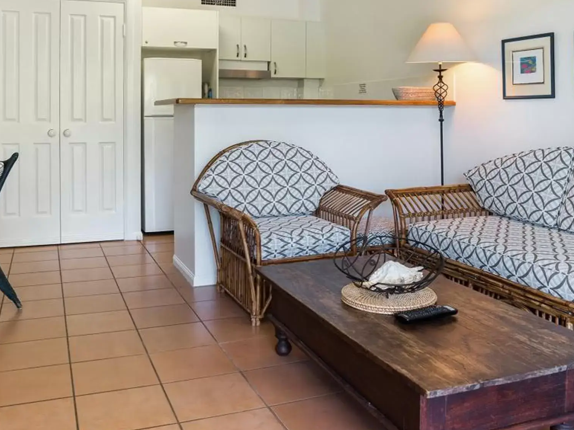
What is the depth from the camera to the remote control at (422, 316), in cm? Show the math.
Edge pixels: (396, 320), (455, 308)
Actual span across the view ≈ 20.2 cm
Apparent span = √((455 − 396)² + (320 − 308)²) = 60 px
Focal length ≈ 620 px
Distance from the camera = focal length × actual span / apparent span = 620 × 20.2 / 60 = 208.7 cm
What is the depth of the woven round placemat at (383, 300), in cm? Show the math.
Edge pixels: (341, 297), (436, 302)
Actual span across the view ≈ 33.9 cm
Apparent span = √((436 − 341)² + (302 − 297)²) = 95 px
Distance from the camera = focal length × actual span / apparent span = 620 × 33.9 / 95 = 221.2 cm
